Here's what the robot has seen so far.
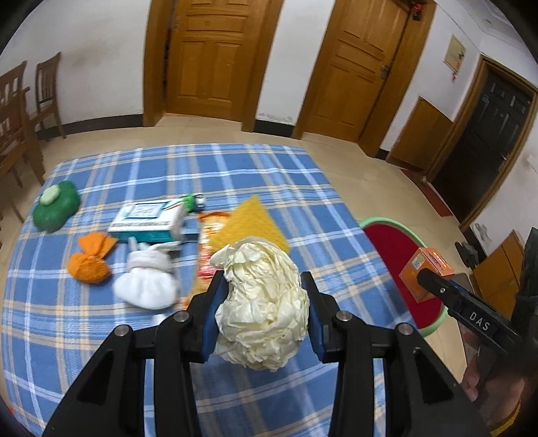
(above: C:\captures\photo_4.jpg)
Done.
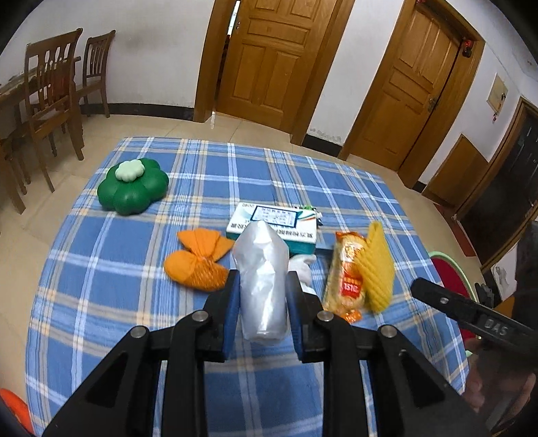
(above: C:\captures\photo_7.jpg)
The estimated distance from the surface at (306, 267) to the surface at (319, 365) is 0.09 meters.
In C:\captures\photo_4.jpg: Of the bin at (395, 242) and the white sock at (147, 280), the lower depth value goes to the white sock.
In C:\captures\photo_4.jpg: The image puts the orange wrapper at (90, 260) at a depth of 0.16 meters.
